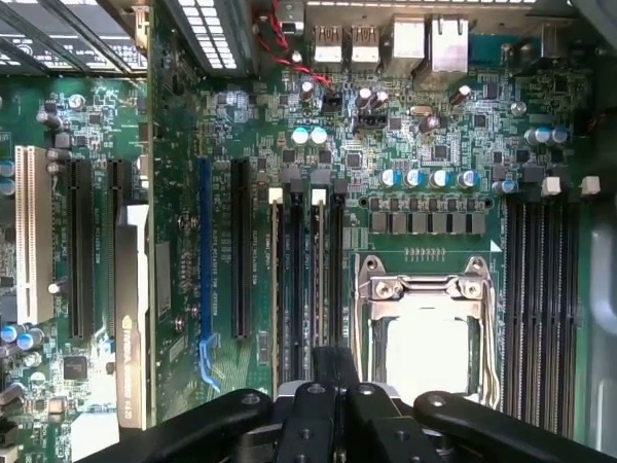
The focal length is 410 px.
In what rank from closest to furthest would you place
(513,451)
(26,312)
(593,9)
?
(513,451), (593,9), (26,312)

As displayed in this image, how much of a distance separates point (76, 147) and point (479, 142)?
0.209 m

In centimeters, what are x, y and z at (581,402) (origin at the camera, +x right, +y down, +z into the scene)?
(14.7, 9.3, 21.8)

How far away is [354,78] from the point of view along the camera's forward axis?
209 mm

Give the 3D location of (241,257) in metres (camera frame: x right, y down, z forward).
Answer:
(-0.035, 0.013, 0.207)

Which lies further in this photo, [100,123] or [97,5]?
[100,123]

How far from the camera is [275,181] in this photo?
0.208 metres

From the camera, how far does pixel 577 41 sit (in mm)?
205

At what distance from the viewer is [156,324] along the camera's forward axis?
5.55 inches

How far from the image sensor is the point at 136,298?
0.139 meters

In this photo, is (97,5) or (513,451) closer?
(513,451)

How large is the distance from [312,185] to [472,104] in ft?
0.312

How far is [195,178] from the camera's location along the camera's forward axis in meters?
0.190

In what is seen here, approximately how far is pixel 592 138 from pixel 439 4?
0.114m

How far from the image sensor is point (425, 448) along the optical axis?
0.080 metres

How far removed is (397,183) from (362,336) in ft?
0.267

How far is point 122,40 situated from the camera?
165 mm

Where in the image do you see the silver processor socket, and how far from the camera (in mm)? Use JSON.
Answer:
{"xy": [426, 339], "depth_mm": 208}
